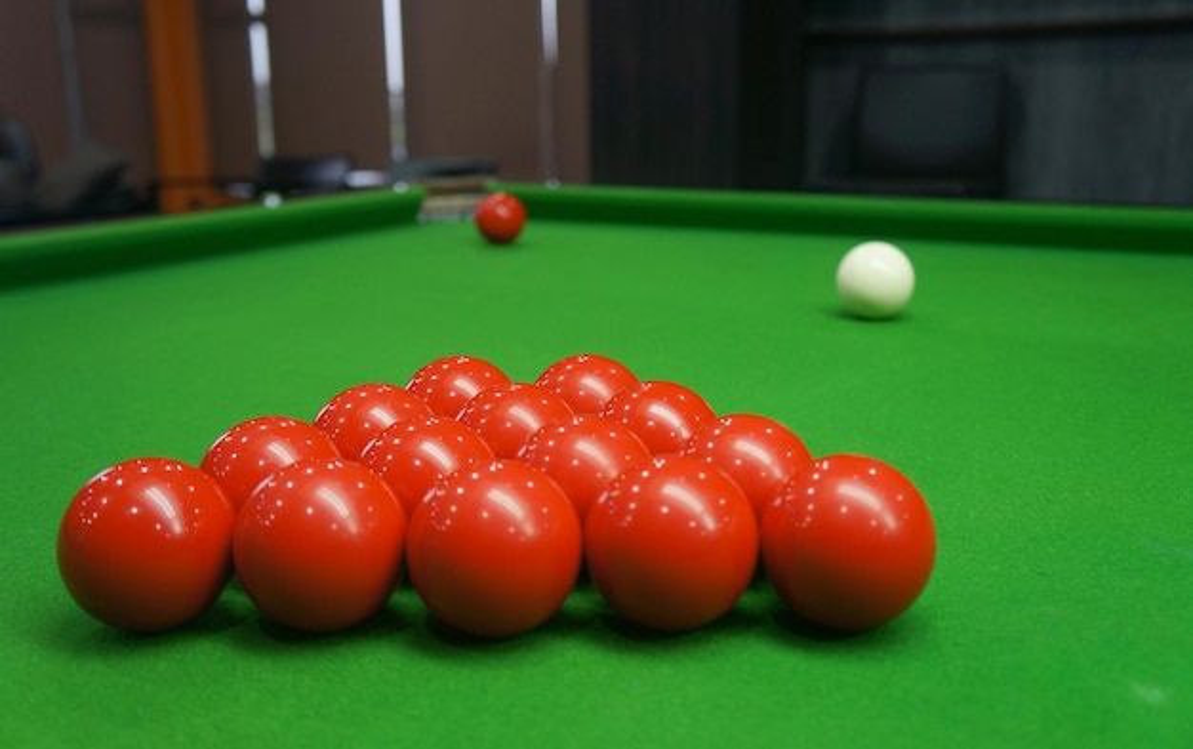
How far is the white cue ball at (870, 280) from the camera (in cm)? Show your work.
Edges: (835, 279), (915, 279)
Actual size ≈ 5.4 cm
Apparent size = 915 - 835 = 80 px
Focal length ≈ 1380 px
Distance = focal length × actual size / apparent size = 1380 × 5.4 / 80 = 93.2 cm
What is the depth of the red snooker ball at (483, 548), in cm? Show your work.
Edges: (405, 548), (582, 548)
Actual size ≈ 5.3 cm
Apparent size = 582 - 405 = 177 px
Distance = focal length × actual size / apparent size = 1380 × 5.3 / 177 = 41.3 cm
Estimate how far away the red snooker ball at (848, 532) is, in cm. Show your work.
Edges: (759, 538), (937, 538)
Actual size ≈ 5.4 cm
Apparent size = 937 - 759 = 178 px
Distance = focal length × actual size / apparent size = 1380 × 5.4 / 178 = 41.9 cm
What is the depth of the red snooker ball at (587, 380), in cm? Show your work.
Edges: (536, 382), (638, 382)
Actual size ≈ 4.3 cm
Apparent size = 638 - 536 = 102 px
Distance = focal length × actual size / apparent size = 1380 × 4.3 / 102 = 58.2 cm
